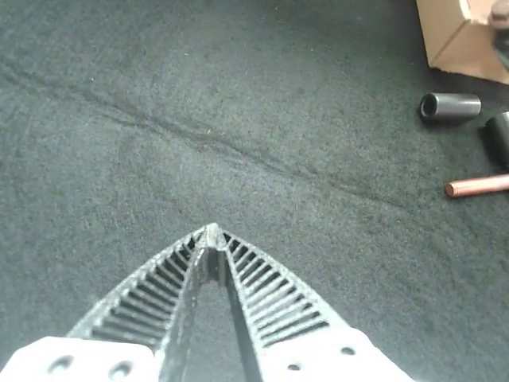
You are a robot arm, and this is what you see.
A ruler laid along the loose sleeve would read about 0.036 metres.
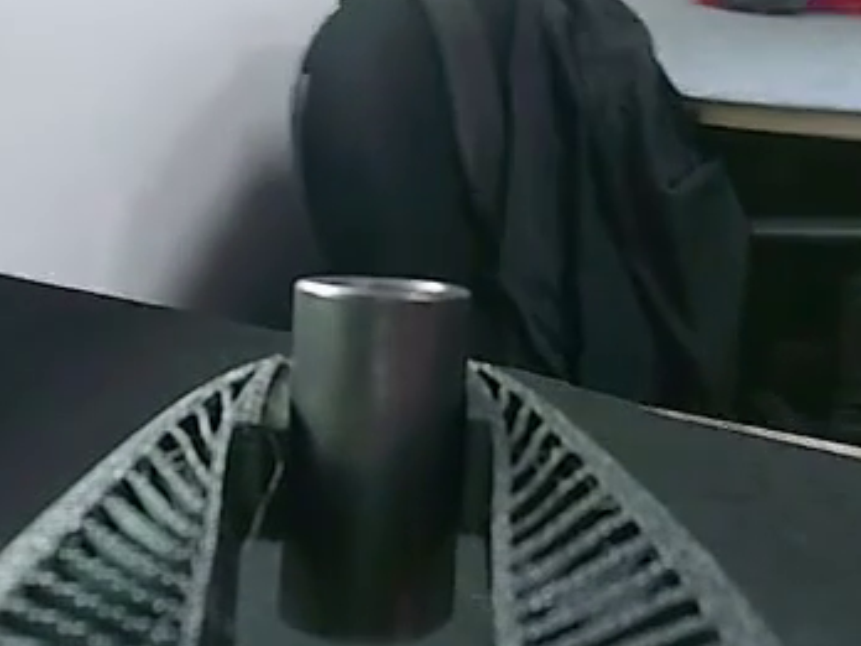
A ruler laid along the upright sleeve would read about 0.039 metres.
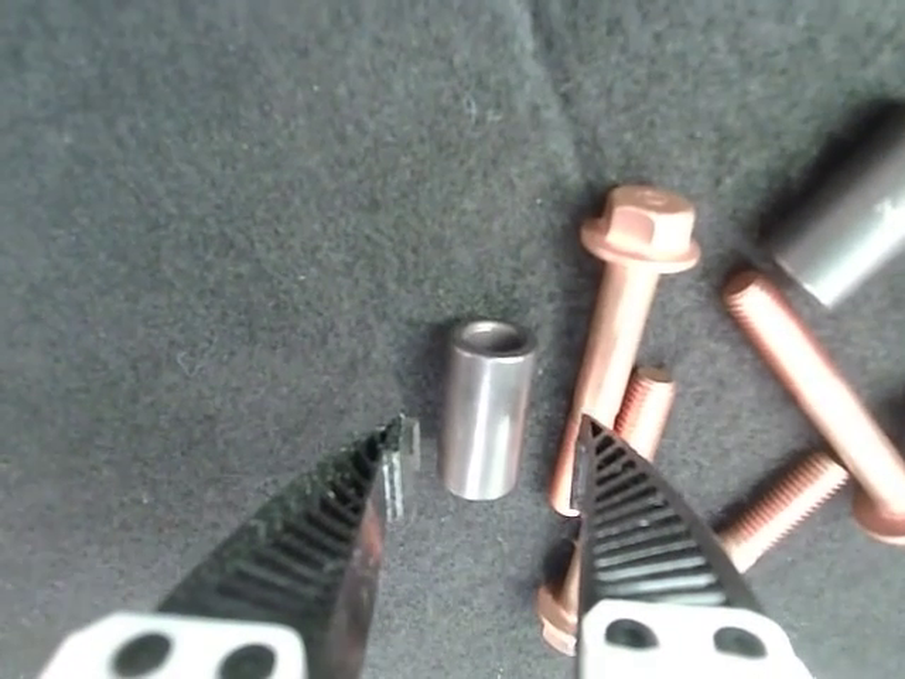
A ruler laid along the grey sleeve would read about 0.040 metres.
